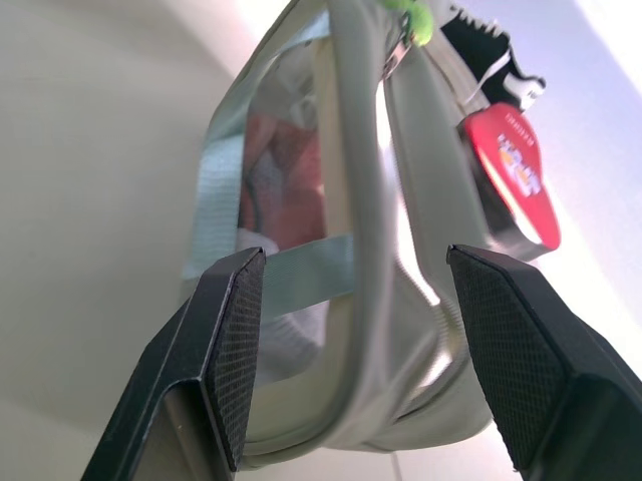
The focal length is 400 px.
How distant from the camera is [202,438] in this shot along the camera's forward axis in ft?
0.20

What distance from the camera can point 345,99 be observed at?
13.6 cm

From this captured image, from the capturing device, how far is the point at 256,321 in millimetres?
89

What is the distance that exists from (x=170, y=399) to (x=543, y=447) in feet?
0.19

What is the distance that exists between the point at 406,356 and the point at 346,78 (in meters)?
0.10

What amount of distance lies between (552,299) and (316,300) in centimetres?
6.3

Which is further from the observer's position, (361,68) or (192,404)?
(361,68)

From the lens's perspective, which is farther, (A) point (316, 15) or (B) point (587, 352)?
(A) point (316, 15)

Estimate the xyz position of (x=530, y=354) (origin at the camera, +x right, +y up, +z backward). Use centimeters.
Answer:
(3.5, -1.9, -6.4)

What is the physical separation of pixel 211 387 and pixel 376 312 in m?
0.06

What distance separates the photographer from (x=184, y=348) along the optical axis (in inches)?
2.48

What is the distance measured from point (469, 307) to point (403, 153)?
0.261ft

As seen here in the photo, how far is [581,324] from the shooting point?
0.06 m

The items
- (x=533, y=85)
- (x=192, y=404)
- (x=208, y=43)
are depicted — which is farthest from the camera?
(x=533, y=85)

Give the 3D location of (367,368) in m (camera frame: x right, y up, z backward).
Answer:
(0.014, -0.034, -0.103)

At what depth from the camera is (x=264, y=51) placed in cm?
20.3

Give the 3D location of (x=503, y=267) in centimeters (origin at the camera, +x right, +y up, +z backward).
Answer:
(3.7, -0.5, -7.8)

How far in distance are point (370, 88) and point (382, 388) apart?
9.8cm

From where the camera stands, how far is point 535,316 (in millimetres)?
65

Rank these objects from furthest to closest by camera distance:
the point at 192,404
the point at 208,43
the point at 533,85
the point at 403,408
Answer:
the point at 533,85
the point at 208,43
the point at 403,408
the point at 192,404

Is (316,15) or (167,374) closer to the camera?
(167,374)

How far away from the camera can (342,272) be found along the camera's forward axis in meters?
0.11

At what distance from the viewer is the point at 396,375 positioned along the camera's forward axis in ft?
0.37
